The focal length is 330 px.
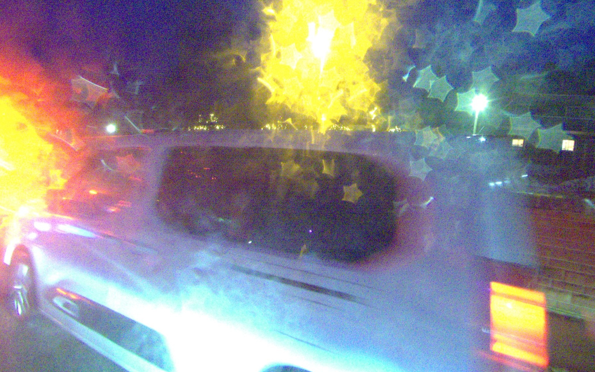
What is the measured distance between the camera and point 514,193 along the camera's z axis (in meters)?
1.18

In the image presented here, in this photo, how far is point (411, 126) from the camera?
1.46 metres

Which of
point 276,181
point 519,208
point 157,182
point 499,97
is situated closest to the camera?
point 519,208

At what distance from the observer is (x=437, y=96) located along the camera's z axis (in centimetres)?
128

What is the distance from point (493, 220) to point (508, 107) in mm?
406

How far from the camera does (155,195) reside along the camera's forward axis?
211cm

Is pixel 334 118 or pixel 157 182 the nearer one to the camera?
pixel 334 118

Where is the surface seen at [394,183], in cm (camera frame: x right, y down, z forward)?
(40, -1, 133)

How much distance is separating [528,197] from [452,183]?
227 millimetres

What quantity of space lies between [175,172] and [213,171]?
0.37m

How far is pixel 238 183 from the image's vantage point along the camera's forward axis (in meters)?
1.72

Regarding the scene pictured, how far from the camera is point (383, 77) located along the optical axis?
4.86 feet

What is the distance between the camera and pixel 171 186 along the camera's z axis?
82.1 inches

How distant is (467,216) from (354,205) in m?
0.43

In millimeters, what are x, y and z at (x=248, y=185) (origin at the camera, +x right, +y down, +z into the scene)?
(-258, 0, 1715)

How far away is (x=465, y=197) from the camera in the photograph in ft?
3.63

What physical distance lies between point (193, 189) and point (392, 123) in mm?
1211

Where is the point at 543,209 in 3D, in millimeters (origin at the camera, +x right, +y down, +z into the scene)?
(807, 74, 1066)

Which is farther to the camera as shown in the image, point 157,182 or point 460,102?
point 157,182

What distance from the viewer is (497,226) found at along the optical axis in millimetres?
1067

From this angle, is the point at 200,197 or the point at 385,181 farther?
the point at 200,197

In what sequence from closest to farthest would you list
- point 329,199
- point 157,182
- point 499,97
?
point 499,97 → point 329,199 → point 157,182

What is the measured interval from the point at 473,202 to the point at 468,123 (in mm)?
298
